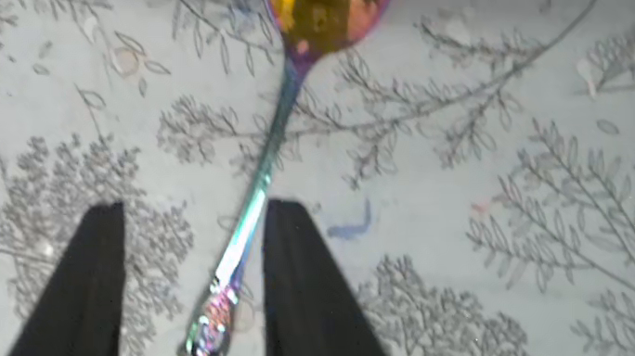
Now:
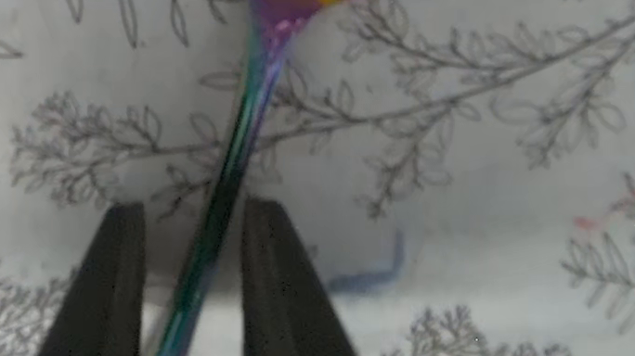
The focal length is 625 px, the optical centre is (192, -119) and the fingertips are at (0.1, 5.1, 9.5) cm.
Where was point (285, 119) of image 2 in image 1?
[303, 122]
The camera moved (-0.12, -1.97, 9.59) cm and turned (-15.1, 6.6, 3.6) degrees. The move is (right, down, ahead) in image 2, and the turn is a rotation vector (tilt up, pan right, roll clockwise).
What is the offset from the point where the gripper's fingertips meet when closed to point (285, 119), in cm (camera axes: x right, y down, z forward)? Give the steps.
Match in image 1: (303, 122)
Lens distortion: small
Without the rotation = (303, 122) rotated by (15.1, -6.6, -3.6) degrees = (234, -60)
Disparity in y = -60 - 119 = -179 px
Pixels from centre = -60 - (-119) = 59 px
Depth = (focal length * move down - pixels from centre * move ahead) / disparity = (625 * (-1.97) - 59 * 9.59) / (-179) = (-1231.25 - 565.81) / (-179) = -1797.06 / (-179) = 10.0 cm
Right of the camera ≈ 1.5 cm
Down from the camera ≈ 3.6 cm
From the fingertips = (right, down, depth) - fingertips = (1.5, 3.6, 10.0) - (0.1, 5.1, 9.5) = (1.4, -1.5, 0.5) cm
Is that point where the fingertips would close? maybe
